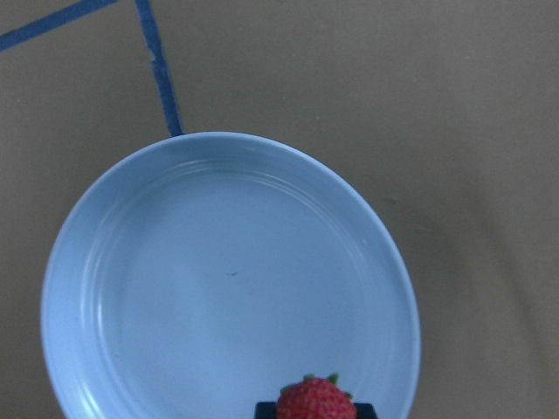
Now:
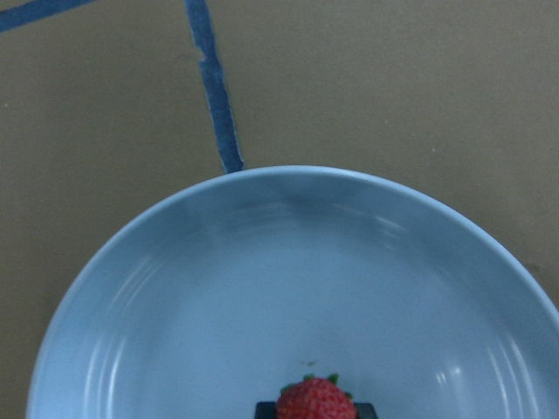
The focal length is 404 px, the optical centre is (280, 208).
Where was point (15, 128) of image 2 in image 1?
[24, 117]
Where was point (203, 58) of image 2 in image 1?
[153, 58]
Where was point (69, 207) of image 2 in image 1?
[64, 172]
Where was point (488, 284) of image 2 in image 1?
[345, 210]
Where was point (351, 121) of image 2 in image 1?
[260, 100]
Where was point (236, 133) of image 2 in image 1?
[178, 112]
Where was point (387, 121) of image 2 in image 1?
[285, 98]
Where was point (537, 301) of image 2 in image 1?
[371, 219]
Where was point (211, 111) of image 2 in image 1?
[161, 97]
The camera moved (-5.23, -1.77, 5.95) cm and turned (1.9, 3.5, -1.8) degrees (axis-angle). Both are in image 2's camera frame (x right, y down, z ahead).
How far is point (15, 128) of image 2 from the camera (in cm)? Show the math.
In image 1: (24, 117)
Lens distortion: small
Without the rotation = (24, 117) rotated by (-1.9, -3.5, 1.8) degrees = (-7, 119)
Disparity in x = -7 − 15 = -22 px
Pixels from centre = -7 − 280 = -287 px
Depth = (focal length × move right − pixels from centre × move ahead) ÷ disparity = (404 × (-5.23) − (-287) × 5.95) ÷ (-22) = (-2112.92 − (-1707.65)) ÷ (-22) = -405.27 ÷ (-22) = 18.4 cm
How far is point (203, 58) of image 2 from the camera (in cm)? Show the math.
In image 1: (153, 58)
Lens distortion: small
Without the rotation = (153, 58) rotated by (-1.9, -3.5, 1.8) degrees = (132, 66)
Disparity in x = 132 − 203 = -71 px
Pixels from centre = 132 − 280 = -148 px
Depth = (focal length × move right − pixels from centre × move ahead) ÷ disparity = (404 × (-5.23) − (-148) × 5.95) ÷ (-71) = (-2112.92 − (-880.6)) ÷ (-71) = -1232.32 ÷ (-71) = 17.4 cm
